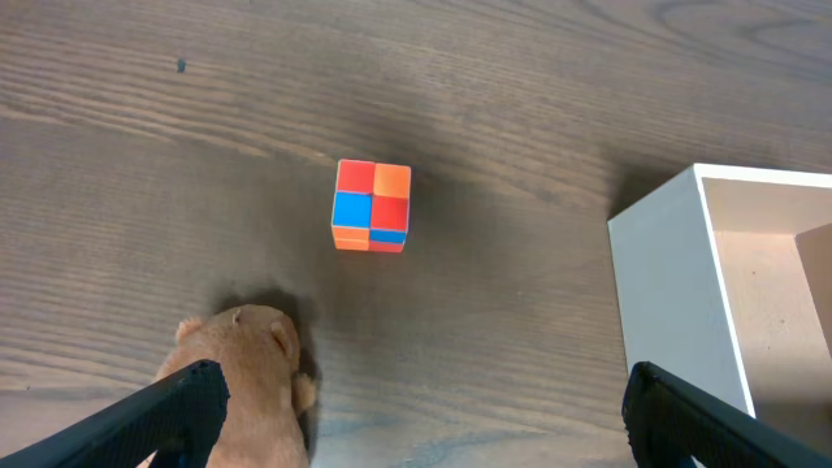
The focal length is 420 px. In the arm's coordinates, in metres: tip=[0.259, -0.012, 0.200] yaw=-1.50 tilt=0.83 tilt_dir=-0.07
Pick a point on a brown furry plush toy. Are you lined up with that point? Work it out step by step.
Brown furry plush toy: at (243, 338)
Spot straight below the gripper: (371, 391)
Offset right in the picture ≈ -0.071 m
Offset up in the picture ≈ 0.024 m
Picture right, in the arm's axes = (cos(yaw), sin(yaw)) = (cos(-1.50), sin(-1.50)) = (0.071, -0.997)
Picture up, in the arm's axes = (-sin(yaw), cos(yaw)) = (0.997, 0.071)
Move = offset right × picture right + offset up × picture up = -0.071 × (0.071, -0.997) + 0.024 × (0.997, 0.071) = (0.019, 0.072) m
Target = tip + move = (0.259, -0.012) + (0.019, 0.072) = (0.278, 0.060) m
Distance to move = √(0.019² + 0.072²) = 0.074 m
Lined up (within 0.02 m)? 0.074 ≥ 0.02, so no
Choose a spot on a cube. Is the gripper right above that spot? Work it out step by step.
Cube: at (371, 203)
Spot straight below the gripper: (371, 391)
Offset right in the picture ≈ -0.008 m
Offset up in the picture ≈ 0.116 m
Picture right, in the arm's axes = (cos(yaw), sin(yaw)) = (cos(-1.50), sin(-1.50)) = (0.071, -0.997)
Picture up, in the arm's axes = (-sin(yaw), cos(yaw)) = (0.997, 0.071)
Move = offset right × picture right + offset up × picture up = -0.008 × (0.071, -0.997) + 0.116 × (0.997, 0.071) = (0.115, 0.016) m
Target = tip + move = (0.259, -0.012) + (0.115, 0.016) = (0.374, 0.004) m
Distance to move = √(0.115² + 0.016²) = 0.116 m
Lined up (within 0.02 m)? 0.116 ≥ 0.02, so no
